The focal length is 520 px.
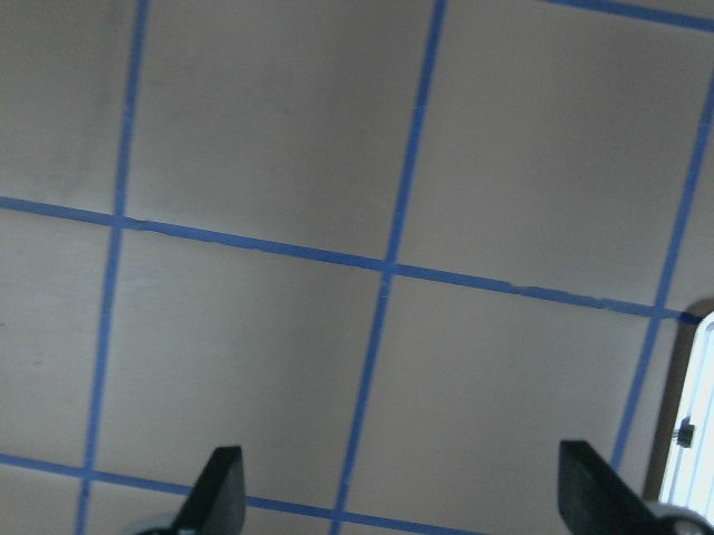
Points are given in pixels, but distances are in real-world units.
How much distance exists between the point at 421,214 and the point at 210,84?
20.6 centimetres

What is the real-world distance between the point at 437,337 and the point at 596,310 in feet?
0.460

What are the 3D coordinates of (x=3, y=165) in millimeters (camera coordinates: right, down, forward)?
(-303, -87, 440)

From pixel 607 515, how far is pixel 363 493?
40.3 centimetres

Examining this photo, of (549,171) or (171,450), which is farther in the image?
(171,450)

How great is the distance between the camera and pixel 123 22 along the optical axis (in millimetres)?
420

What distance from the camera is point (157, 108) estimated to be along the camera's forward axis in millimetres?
431

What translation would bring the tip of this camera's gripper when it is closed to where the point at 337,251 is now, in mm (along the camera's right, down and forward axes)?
(-31, -72, 288)

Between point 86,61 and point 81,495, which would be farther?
point 81,495

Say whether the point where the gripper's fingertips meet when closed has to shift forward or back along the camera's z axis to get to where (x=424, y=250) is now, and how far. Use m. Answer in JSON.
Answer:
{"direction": "forward", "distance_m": 0.287}

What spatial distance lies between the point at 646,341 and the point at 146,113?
0.473 metres

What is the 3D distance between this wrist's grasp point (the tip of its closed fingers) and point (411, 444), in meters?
0.334

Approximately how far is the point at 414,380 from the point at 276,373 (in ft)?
0.408

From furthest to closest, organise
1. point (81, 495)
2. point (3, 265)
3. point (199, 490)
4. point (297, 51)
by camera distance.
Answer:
point (81, 495), point (3, 265), point (297, 51), point (199, 490)

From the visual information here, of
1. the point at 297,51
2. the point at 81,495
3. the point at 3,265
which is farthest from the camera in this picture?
the point at 81,495

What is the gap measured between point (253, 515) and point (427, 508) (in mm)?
164

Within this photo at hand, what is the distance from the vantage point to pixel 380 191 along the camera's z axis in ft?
1.442

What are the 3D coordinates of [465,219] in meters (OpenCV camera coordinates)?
(0.091, -0.041, 0.443)

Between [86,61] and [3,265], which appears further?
[3,265]

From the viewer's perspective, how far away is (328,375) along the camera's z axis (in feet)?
1.529

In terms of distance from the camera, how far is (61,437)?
47.9 centimetres

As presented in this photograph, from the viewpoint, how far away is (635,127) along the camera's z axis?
0.429 meters

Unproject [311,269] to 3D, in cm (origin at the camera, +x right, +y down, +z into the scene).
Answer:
(-4.1, 0.1, 45.1)

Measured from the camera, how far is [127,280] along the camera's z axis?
0.454 meters

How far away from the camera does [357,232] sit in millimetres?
445

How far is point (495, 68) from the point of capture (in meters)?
0.423

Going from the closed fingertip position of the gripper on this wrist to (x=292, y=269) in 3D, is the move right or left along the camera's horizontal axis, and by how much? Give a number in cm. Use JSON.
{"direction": "left", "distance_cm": 7.0}
